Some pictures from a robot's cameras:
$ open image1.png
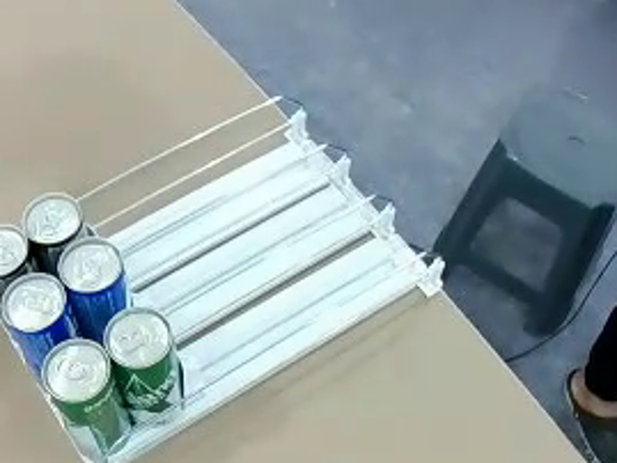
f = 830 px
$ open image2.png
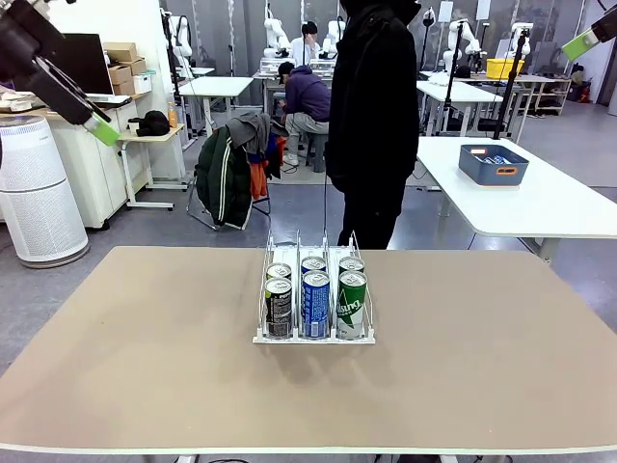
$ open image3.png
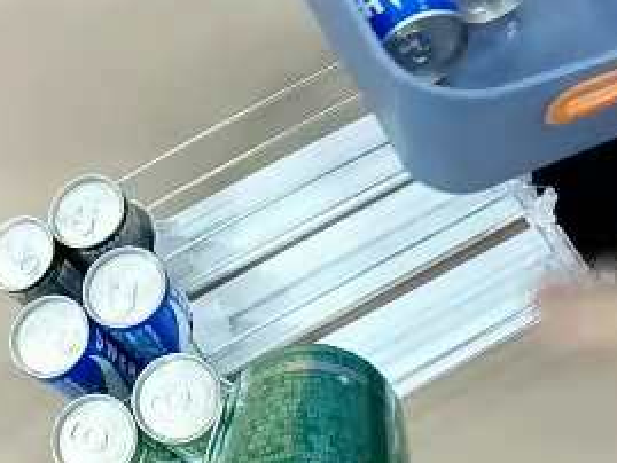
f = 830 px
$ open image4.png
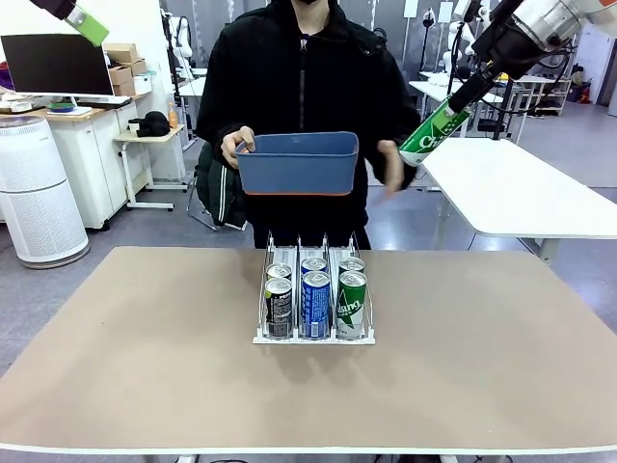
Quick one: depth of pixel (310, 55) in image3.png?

~705 mm

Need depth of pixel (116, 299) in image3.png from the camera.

~475 mm

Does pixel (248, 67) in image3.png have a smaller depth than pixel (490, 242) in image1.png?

yes

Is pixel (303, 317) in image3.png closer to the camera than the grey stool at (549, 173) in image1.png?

yes

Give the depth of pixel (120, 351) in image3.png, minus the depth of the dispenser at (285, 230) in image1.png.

-310 mm

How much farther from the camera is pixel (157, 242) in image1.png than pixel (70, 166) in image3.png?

125 mm

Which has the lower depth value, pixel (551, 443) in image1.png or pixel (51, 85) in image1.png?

pixel (551, 443) in image1.png

